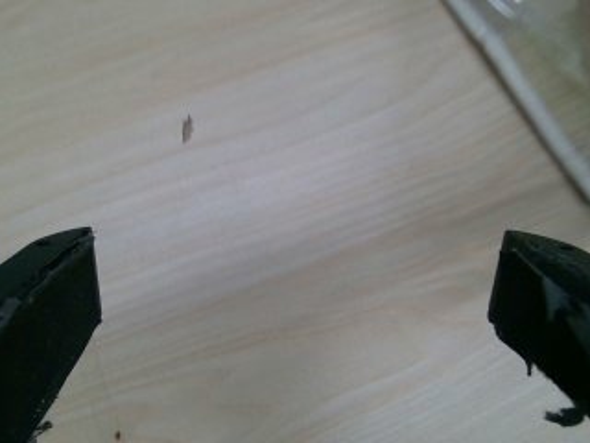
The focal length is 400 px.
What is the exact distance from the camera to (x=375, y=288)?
198 mm

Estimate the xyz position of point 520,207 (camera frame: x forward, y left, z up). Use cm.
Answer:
(21.5, -11.4, 0.7)

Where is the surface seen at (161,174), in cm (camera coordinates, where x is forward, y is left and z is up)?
(20.4, 7.0, 2.5)

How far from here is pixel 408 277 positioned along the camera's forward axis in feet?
0.658

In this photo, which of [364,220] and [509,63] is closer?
[364,220]

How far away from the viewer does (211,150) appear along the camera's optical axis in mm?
210

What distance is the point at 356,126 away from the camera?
0.221m

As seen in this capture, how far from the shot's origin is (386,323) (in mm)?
194

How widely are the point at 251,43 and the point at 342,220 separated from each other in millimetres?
117

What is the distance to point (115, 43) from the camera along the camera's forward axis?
0.735 ft

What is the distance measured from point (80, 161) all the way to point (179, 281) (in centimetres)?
8.5

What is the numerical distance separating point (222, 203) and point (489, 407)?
0.511 feet

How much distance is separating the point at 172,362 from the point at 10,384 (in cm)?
12.9

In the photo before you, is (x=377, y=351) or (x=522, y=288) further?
(x=377, y=351)

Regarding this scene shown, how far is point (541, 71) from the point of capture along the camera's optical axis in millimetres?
233

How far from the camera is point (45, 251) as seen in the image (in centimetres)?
7.6

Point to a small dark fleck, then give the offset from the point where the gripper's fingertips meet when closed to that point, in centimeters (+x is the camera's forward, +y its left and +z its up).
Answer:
(187, 130), offset (9.9, 5.8, 5.7)

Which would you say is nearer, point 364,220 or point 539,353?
point 539,353
